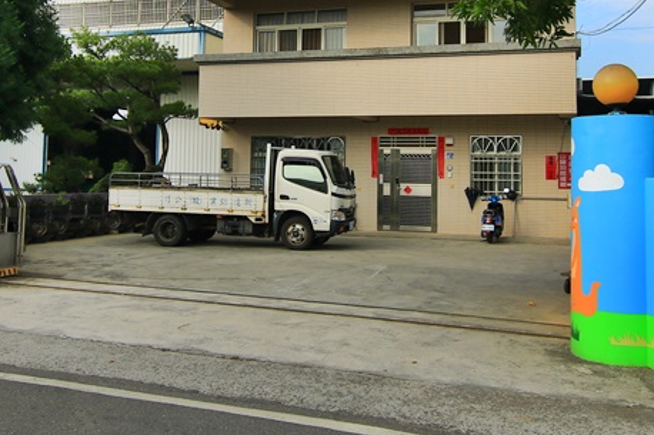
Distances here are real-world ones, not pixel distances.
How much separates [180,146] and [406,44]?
8.42 m

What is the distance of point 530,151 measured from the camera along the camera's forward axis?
20452 mm

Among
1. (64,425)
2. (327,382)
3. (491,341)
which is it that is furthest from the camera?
(491,341)

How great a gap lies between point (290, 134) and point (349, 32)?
3.32 m

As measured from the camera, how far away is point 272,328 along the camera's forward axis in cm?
928

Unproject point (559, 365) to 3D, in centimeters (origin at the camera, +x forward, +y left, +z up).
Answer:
(775, -219, -137)

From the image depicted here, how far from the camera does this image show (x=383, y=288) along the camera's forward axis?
12.1 metres

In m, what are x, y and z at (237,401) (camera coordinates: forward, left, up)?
(6.69, 0.72, -1.46)

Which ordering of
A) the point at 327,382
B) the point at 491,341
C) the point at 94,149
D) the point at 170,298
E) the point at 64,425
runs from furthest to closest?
the point at 94,149, the point at 170,298, the point at 491,341, the point at 327,382, the point at 64,425

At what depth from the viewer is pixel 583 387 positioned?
709 centimetres

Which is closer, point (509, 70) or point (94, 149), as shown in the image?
point (509, 70)

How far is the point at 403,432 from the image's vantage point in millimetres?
5994

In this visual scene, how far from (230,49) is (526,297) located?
13.8 m

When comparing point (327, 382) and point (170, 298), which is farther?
point (170, 298)

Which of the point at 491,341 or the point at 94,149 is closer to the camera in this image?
the point at 491,341

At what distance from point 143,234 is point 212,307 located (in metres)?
8.84

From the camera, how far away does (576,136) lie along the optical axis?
7.70m

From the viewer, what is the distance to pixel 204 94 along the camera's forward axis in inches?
853

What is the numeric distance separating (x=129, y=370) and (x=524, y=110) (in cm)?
1389

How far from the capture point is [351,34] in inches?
843

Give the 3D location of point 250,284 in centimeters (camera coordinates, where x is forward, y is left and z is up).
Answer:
(1240, 116, -99)

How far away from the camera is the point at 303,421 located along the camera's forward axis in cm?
619

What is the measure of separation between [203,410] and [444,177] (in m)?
15.5
